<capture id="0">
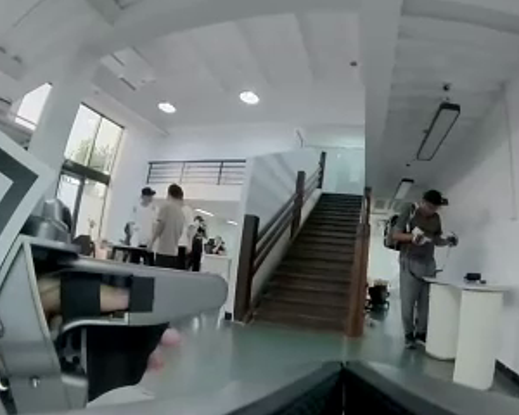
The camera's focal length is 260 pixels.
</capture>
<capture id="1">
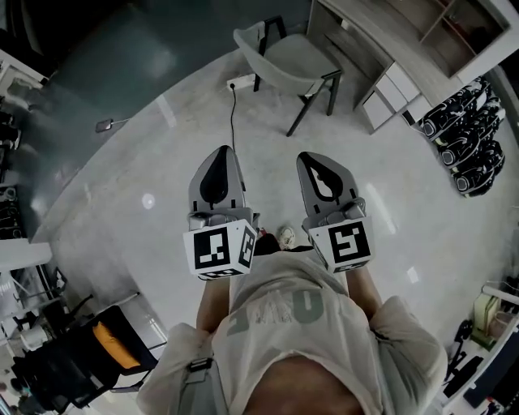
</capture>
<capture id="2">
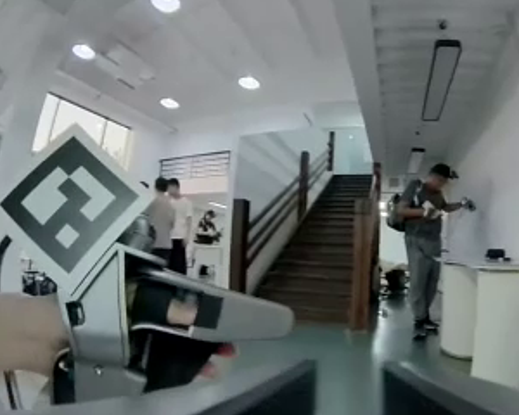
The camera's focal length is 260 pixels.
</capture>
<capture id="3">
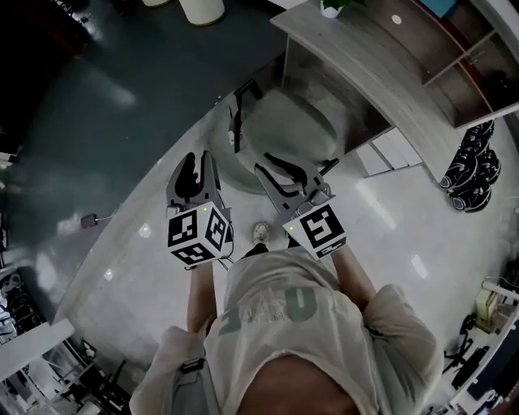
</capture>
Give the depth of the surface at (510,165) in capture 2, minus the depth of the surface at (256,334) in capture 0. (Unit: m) -1.29 metres
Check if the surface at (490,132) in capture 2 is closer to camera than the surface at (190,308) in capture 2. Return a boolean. false
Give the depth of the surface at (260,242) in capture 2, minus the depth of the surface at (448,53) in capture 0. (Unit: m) 1.88 metres
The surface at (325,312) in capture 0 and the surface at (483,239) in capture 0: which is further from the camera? the surface at (325,312) in capture 0
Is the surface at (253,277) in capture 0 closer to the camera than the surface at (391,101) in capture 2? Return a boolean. false
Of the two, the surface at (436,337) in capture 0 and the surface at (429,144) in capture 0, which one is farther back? the surface at (429,144) in capture 0
